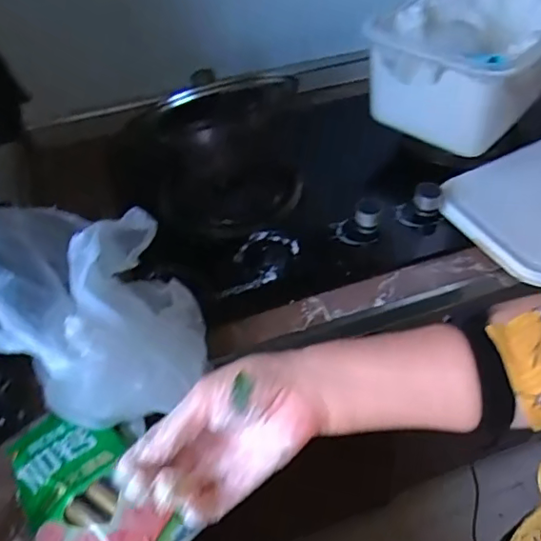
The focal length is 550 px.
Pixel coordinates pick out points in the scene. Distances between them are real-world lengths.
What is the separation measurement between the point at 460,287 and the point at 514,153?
0.908ft

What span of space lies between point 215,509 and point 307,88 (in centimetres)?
77.7

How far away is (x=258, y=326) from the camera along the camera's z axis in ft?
2.181

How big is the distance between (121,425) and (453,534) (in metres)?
0.853

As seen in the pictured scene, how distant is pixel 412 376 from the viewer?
33.8 cm

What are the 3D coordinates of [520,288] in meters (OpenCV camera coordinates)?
(0.313, 0.022, 0.662)

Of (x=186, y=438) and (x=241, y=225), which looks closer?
(x=186, y=438)

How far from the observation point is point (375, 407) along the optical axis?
34.0 centimetres

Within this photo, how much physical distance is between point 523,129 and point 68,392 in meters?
0.733

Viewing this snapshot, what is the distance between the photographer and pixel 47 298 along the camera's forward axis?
1.689 feet

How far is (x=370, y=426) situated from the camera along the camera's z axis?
1.130 ft

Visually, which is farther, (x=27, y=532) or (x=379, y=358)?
(x=27, y=532)

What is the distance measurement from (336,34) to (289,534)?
116.0 centimetres

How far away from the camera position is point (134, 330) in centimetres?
54.4

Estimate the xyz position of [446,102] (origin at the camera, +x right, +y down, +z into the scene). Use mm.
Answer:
(230, -220, 694)

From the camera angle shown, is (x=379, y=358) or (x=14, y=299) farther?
(x=14, y=299)

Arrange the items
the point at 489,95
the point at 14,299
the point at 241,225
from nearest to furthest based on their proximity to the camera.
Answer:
the point at 14,299, the point at 489,95, the point at 241,225

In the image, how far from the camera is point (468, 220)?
28.39 inches

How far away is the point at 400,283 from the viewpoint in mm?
681

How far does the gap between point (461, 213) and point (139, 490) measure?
56.1 cm

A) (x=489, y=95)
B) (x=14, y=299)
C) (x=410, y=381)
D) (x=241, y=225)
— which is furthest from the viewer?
(x=241, y=225)

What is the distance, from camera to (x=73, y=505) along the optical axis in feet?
1.698

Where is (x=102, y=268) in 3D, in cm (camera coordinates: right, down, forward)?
(-17.7, -0.3, 59.7)
